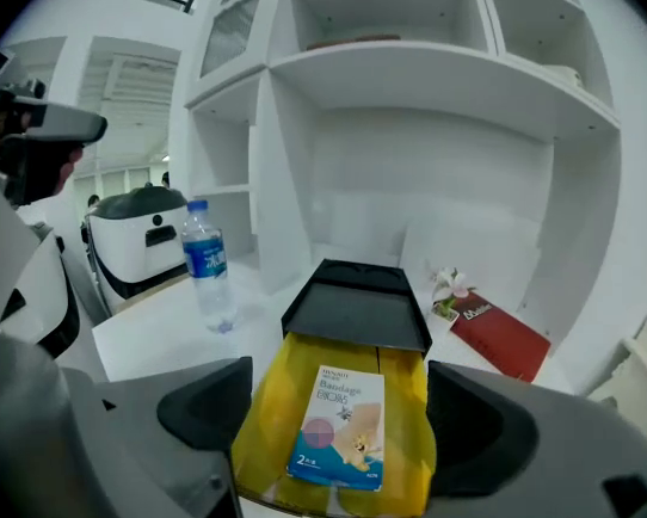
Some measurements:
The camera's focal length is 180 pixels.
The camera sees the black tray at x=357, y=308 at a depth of 11 inches.
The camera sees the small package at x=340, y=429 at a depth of 6 inches.
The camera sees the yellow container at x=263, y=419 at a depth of 6 inches.
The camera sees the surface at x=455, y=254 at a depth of 16 inches.
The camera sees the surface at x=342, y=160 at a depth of 21 inches.
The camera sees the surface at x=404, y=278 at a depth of 15 inches.
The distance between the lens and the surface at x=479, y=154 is 14 inches.
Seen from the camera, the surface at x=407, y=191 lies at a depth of 19 inches.
